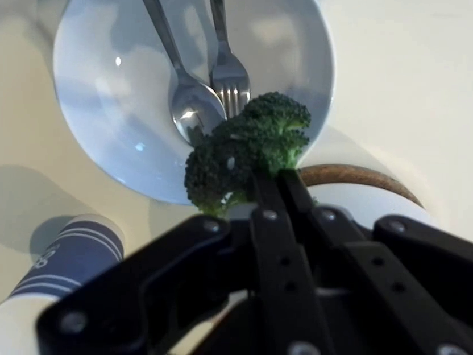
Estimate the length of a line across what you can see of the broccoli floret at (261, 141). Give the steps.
Physical span ≈ 6.3 cm
Edge pixels: (188, 197), (306, 108)
Apparent span = √((306 - 188)² + (197 - 108)²) = 148 px
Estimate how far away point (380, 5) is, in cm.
28.7
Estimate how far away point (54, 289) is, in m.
0.280
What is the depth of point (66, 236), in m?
0.345
